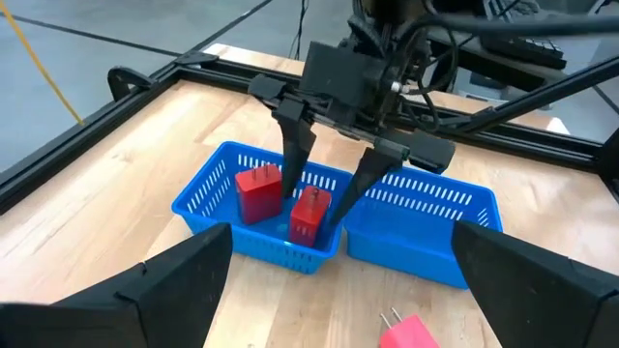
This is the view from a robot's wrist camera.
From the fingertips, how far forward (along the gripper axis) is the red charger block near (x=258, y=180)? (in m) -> Roughly 0.197 m ahead of the tips.
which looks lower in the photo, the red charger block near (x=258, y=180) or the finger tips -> In the photo, the finger tips appear lower than the red charger block near (x=258, y=180).
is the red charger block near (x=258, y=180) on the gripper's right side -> No
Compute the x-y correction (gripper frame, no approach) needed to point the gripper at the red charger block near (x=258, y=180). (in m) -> It's 0.064 m left and 0.054 m down in the gripper's frame.
